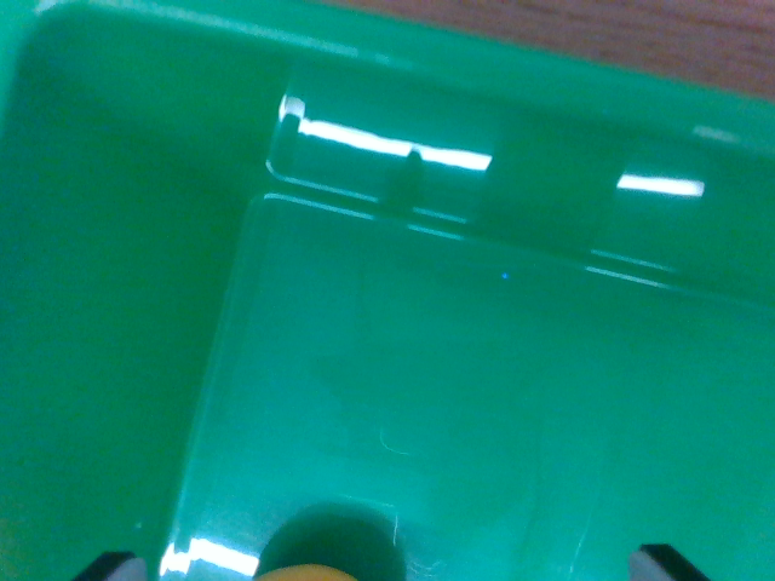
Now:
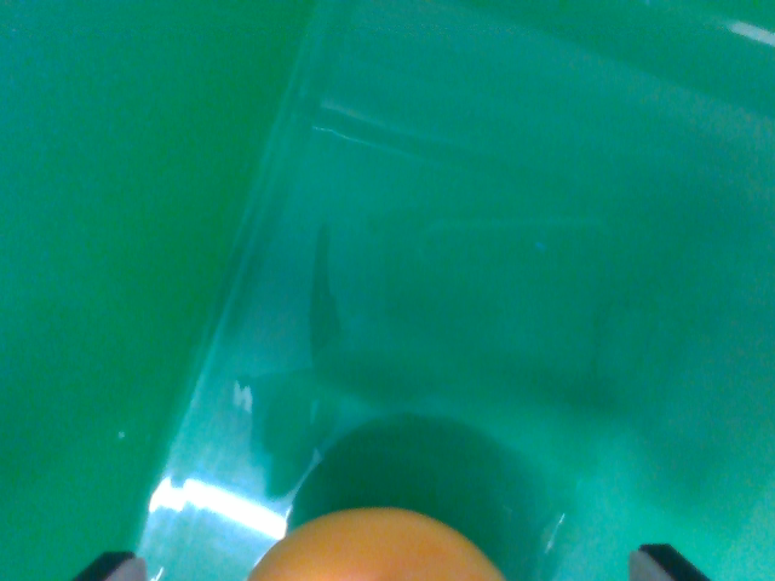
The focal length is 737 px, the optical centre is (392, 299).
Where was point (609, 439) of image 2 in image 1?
[444, 503]
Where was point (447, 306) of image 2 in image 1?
[334, 429]
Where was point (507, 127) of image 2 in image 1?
[358, 315]
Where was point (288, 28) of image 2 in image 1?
[216, 275]
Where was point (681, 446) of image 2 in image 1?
[488, 502]
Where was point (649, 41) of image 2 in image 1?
[436, 258]
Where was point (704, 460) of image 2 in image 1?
[504, 510]
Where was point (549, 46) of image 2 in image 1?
[376, 265]
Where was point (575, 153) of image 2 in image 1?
[401, 327]
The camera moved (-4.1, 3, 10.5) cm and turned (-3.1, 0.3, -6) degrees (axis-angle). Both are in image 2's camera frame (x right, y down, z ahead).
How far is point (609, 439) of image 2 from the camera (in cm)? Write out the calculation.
In image 1: (444, 503)
Lens distortion: small
With the camera's turn undone = (444, 503) rotated by (3.1, -0.3, 6) degrees = (420, 465)
Parallax in x = 420 - 609 = -189 px
Pixels from centre = 420 - 392 = 28 px
Depth = (focal length * move right - pixels from centre * move ahead) / parallax = (737 * (-4.1) - 28 * 10.5) / (-189) = (-3021.7 - 294) / (-189) = -3315.7 / (-189) = 17.5 cm
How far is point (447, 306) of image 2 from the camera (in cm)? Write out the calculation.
In image 1: (334, 429)
Lens distortion: small
With the camera's turn undone = (334, 429) rotated by (3.1, -0.3, 6) degrees = (319, 381)
Parallax in x = 319 - 447 = -128 px
Pixels from centre = 319 - 392 = -73 px
Depth = (focal length * move right - pixels from centre * move ahead) / parallax = (737 * (-4.1) - (-73) * 10.5) / (-128) = (-3021.7 - (-766.5)) / (-128) = -2255.2 / (-128) = 17.6 cm
